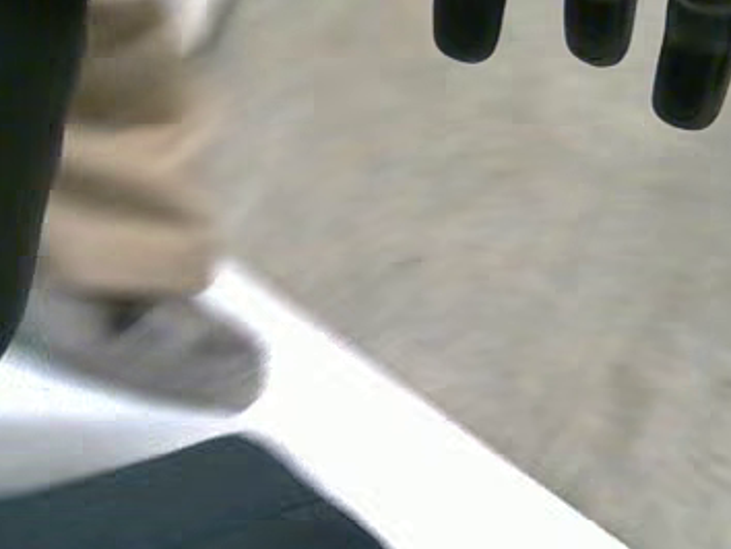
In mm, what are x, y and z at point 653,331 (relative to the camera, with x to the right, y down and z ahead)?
(226, 44, 620)

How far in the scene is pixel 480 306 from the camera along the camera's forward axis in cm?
71.2

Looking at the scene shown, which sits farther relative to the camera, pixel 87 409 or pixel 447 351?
pixel 447 351

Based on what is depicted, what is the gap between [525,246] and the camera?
694mm

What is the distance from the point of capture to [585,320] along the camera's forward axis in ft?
2.147

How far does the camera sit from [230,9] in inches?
36.87

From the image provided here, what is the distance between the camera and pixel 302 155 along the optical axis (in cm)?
85.2

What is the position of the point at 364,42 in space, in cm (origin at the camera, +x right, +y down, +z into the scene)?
(0.1, -22.5, 82.1)

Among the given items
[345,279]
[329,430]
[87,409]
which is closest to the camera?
[87,409]

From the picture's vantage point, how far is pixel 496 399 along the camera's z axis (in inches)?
27.31

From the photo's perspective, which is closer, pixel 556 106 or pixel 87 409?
pixel 87 409

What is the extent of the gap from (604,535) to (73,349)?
0.413 m

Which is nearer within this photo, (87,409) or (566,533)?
(87,409)

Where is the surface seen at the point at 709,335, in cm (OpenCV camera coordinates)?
(26.0, 4.6, 59.4)

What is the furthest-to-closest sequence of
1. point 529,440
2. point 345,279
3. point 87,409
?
point 345,279 → point 529,440 → point 87,409

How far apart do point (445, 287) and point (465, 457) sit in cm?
16.6

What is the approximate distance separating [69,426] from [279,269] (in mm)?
450

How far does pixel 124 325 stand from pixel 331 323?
0.329m

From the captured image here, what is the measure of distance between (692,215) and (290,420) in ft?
1.118

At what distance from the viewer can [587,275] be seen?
0.658 metres

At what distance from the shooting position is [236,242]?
35.26 inches

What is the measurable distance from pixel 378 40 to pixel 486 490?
0.450 meters

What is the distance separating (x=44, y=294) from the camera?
1.511 feet
